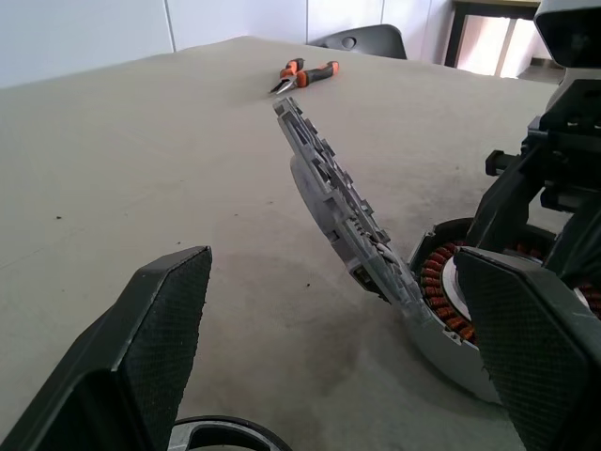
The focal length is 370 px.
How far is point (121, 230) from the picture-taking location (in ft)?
0.81

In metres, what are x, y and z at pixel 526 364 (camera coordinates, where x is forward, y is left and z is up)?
(0.071, -0.045, -0.027)

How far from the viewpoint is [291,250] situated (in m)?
0.23

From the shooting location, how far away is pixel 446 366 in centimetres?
15.0

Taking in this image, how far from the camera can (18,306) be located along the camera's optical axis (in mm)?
194

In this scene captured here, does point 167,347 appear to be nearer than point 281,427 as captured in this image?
Yes

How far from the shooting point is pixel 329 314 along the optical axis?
186 mm

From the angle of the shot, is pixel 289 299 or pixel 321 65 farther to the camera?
pixel 321 65

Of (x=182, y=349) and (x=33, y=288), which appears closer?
(x=182, y=349)

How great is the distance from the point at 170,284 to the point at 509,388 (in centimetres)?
7.5

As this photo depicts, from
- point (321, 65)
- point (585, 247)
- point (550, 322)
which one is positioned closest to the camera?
point (550, 322)

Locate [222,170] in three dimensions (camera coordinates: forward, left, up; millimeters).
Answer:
(310, 64, 48)

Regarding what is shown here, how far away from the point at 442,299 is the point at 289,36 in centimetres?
90.8

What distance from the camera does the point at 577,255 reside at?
131 mm

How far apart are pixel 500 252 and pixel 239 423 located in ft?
0.42

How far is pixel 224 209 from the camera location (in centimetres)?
26.4

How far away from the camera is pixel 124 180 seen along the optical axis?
30.0cm

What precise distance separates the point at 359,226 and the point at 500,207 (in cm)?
7.7

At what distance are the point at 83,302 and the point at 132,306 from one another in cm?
15.6

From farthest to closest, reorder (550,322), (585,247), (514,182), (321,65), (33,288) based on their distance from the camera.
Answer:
(321,65) → (33,288) → (514,182) → (585,247) → (550,322)

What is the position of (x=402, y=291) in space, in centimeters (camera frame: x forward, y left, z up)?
(13.4, -3.8, -2.4)

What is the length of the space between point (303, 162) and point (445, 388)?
0.363ft

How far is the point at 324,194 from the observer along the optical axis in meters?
0.12
